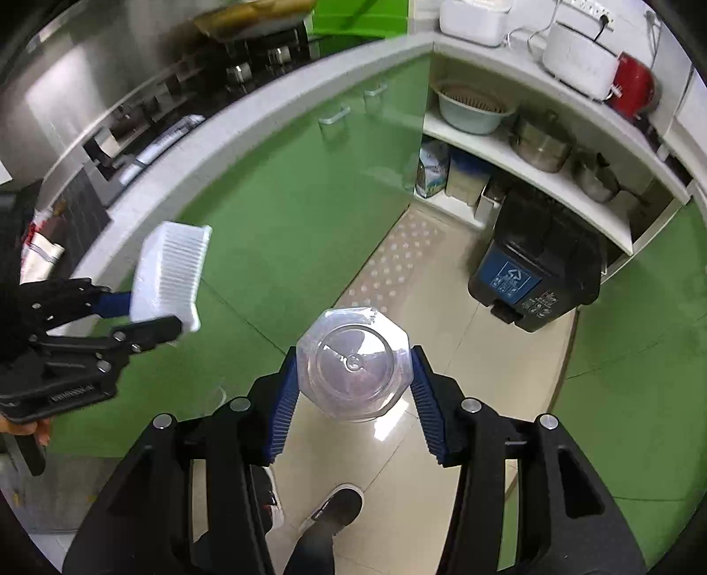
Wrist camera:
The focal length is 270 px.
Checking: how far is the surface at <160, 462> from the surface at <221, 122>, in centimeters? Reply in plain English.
Taking depth into account, the surface at <160, 462> and the surface at <221, 122> are 38.4 centimeters apart.
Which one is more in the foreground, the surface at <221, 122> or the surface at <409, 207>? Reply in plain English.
Measured from the camera, the closer of the surface at <221, 122> and the surface at <409, 207> is the surface at <221, 122>.
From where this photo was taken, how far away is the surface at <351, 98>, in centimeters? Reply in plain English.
From the viewpoint of this photo, the surface at <351, 98> is 41.1 centimeters away.
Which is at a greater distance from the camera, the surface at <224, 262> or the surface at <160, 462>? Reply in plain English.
When the surface at <224, 262> and the surface at <160, 462> are compared by camera distance, the farther is the surface at <224, 262>.
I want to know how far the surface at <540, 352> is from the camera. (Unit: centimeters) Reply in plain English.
The distance from the camera to the surface at <540, 352> is 87.1 centimeters.
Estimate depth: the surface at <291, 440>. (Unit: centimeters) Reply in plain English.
The range from the camera to the surface at <291, 440> is 79.3 centimeters.
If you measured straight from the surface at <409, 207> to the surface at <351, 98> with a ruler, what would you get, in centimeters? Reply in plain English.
The direct distance between the surface at <409, 207> and the surface at <351, 98> works out to 84.3 centimeters.
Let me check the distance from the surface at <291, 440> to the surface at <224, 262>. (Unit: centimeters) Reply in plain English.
The Euclidean distance from the surface at <291, 440> to the surface at <224, 262> measures 68.5 centimeters.
